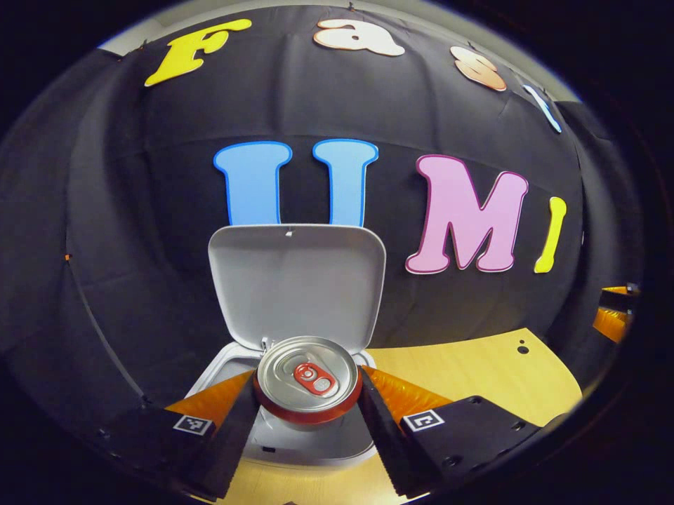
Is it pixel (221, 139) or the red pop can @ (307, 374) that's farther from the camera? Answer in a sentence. Seen from the camera, of pixel (221, 139) and the red pop can @ (307, 374) the further one is pixel (221, 139).
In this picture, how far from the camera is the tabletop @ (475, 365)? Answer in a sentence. Along the camera's viewing axis, the tabletop @ (475, 365) is 54.5 centimeters out.
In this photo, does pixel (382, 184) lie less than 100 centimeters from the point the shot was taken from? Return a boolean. true
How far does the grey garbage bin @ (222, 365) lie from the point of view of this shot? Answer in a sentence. In this image, the depth of the grey garbage bin @ (222, 365) is roughly 23.8 centimeters.
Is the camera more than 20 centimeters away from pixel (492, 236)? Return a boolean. true
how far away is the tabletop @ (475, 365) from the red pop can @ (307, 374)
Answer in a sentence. The segment joining the red pop can @ (307, 374) and the tabletop @ (475, 365) has a length of 73.2 centimeters.
